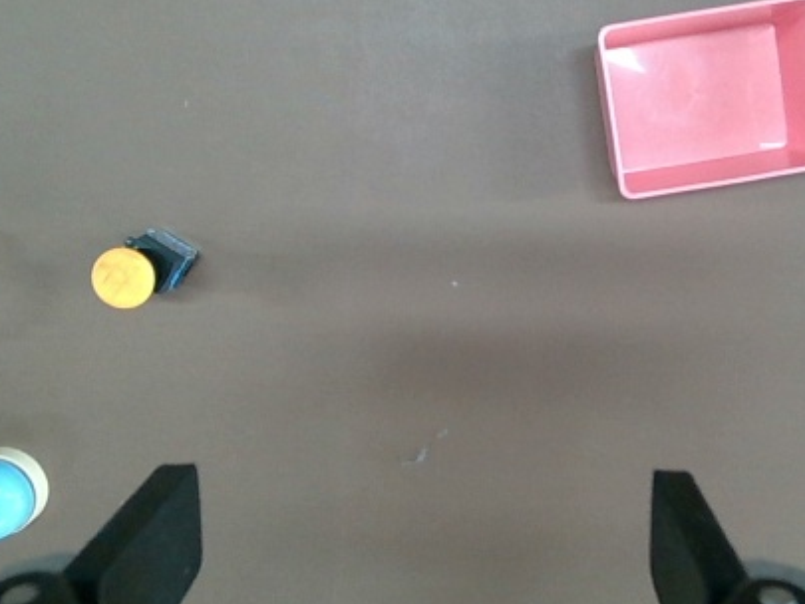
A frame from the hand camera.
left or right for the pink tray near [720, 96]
Hmm, right.

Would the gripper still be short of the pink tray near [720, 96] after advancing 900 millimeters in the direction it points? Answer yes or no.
no

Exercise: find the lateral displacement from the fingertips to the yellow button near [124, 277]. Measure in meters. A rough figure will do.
0.21 meters left, approximately.

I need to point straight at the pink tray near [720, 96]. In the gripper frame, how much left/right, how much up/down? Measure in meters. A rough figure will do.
Move the gripper 0.18 meters right and 0.10 meters up.

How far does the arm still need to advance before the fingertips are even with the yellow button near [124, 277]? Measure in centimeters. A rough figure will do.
I'd say 31 centimeters.

